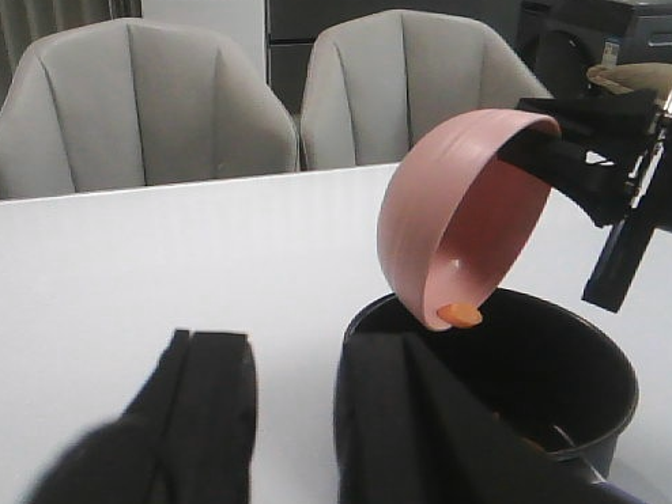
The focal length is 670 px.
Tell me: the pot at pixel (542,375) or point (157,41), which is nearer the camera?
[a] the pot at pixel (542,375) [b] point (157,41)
[a] the pot at pixel (542,375)
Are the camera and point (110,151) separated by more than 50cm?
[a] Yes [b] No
[a] Yes
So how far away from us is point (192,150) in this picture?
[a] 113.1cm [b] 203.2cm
[a] 113.1cm
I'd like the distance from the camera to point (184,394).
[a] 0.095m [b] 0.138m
[a] 0.095m
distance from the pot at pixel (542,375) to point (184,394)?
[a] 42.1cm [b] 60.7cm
[a] 42.1cm
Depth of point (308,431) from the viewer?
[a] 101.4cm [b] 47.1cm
[b] 47.1cm
